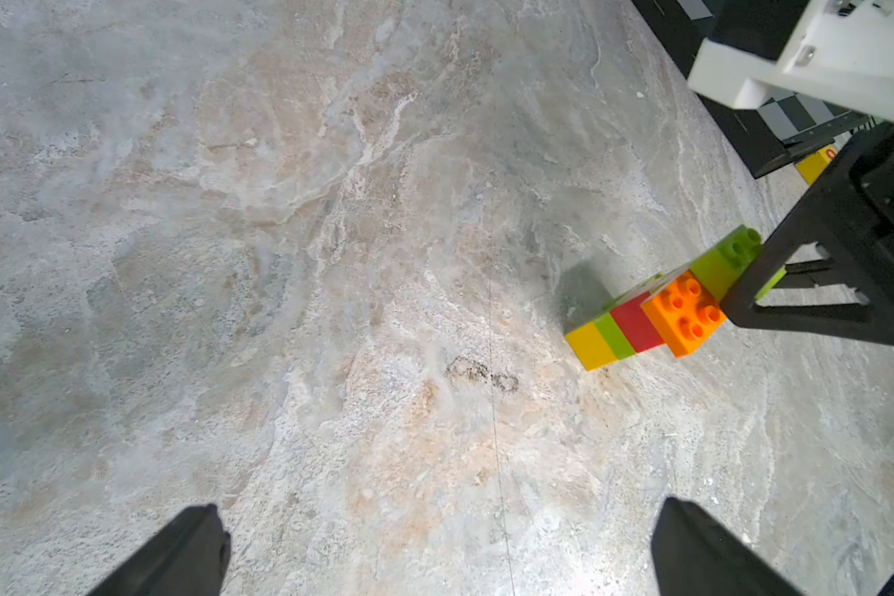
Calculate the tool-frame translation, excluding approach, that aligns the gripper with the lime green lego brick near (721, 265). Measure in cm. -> right: 16.5, then down: 3.1
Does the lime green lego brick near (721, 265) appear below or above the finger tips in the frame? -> above
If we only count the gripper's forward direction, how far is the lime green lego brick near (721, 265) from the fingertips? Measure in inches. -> 6.8
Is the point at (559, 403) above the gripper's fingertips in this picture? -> yes
